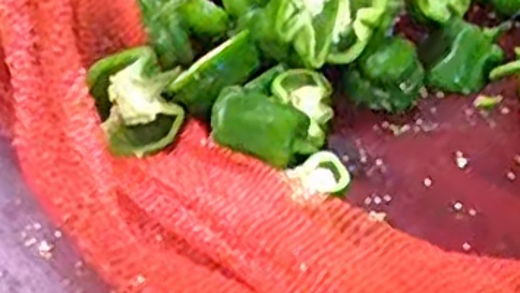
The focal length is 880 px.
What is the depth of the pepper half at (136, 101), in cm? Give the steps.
Endpoints: (124, 50), (160, 152)
Physical size: about 7.9 cm
Size in pixels = sqrt((160 - 124)^2 + (152 - 50)^2) = 108 px
Depth = focal length * physical size / size in pixels = 880 * 7.9 / 108 = 64.4 cm
